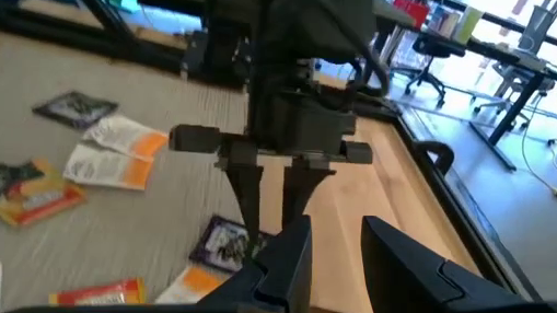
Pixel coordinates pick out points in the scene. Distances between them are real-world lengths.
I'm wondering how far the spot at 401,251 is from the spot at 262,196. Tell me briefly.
Approximately 36.1 centimetres.

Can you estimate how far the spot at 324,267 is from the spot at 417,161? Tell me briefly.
roughly 32.9 centimetres

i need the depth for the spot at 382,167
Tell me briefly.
56.7 centimetres from the camera.

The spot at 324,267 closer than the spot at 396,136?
yes

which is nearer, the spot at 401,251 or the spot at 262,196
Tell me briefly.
The closer one is the spot at 401,251.

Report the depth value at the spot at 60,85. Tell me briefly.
Roughly 50.9 centimetres.

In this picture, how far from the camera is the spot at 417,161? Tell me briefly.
Depth: 60.9 centimetres.

